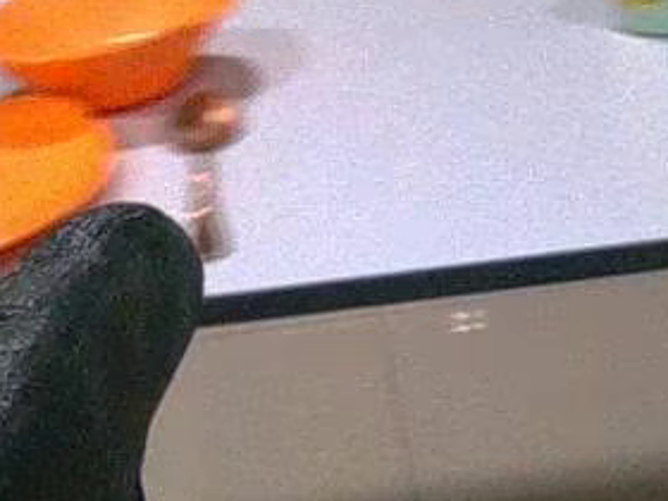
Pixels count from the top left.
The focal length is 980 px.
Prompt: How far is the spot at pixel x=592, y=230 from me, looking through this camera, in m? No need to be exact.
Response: 0.43 m

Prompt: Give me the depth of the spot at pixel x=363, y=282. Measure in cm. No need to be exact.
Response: 42 cm

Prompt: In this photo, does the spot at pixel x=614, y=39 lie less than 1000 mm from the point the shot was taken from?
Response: yes

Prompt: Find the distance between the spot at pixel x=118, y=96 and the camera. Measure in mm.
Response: 595 mm

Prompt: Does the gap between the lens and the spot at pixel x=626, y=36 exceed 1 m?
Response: no

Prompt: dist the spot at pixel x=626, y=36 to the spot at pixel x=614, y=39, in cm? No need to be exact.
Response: 1 cm

